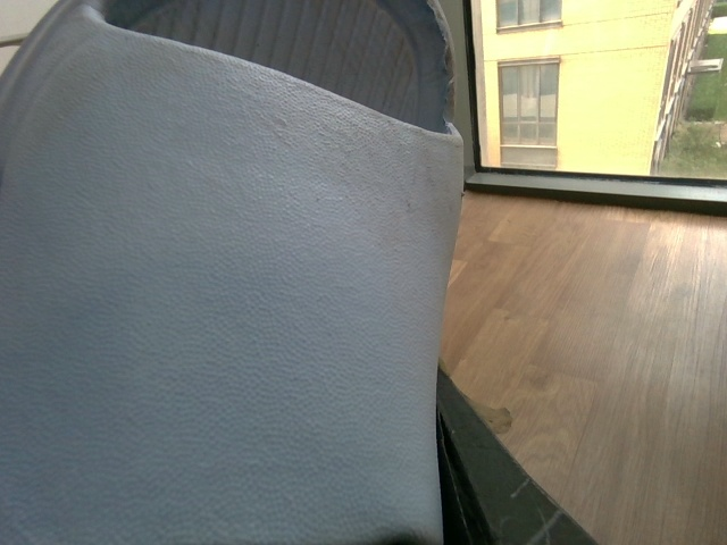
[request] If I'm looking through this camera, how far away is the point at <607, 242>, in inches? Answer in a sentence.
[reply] Measured from the camera, the point at <607, 242> is 40.5 in away.
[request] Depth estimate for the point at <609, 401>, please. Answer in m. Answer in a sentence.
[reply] The point at <609, 401> has a depth from the camera of 0.682 m.
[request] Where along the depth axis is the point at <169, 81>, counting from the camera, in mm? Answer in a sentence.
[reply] Looking through the camera, the point at <169, 81> is about 66 mm away.
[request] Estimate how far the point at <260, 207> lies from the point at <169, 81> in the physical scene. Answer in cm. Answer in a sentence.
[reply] Measured in 3D, the distance from the point at <169, 81> to the point at <260, 207> is 2.3 cm.
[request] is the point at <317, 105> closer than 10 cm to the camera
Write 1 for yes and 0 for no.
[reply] 1
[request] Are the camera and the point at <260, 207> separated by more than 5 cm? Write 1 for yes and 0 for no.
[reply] 1
